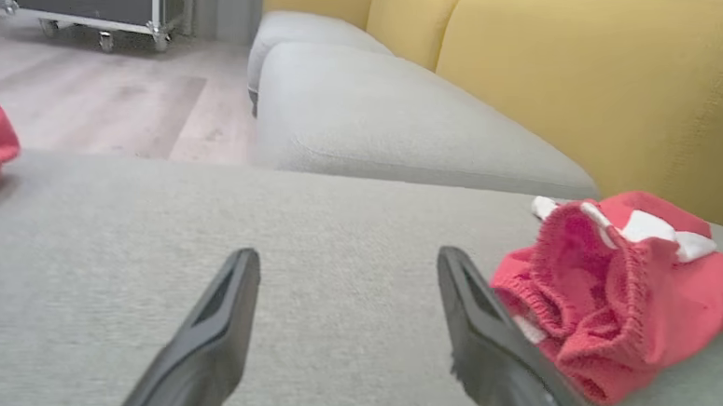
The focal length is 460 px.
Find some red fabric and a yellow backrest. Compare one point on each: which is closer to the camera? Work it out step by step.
Red fabric: pixel (629, 309), depth ≈ 21.4 cm
Yellow backrest: pixel (683, 83), depth ≈ 70.4 cm
Depths: 21.4 < 70.4
Closer: red fabric
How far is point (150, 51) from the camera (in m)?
2.589
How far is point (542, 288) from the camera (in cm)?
26.5
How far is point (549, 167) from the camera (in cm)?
77.5
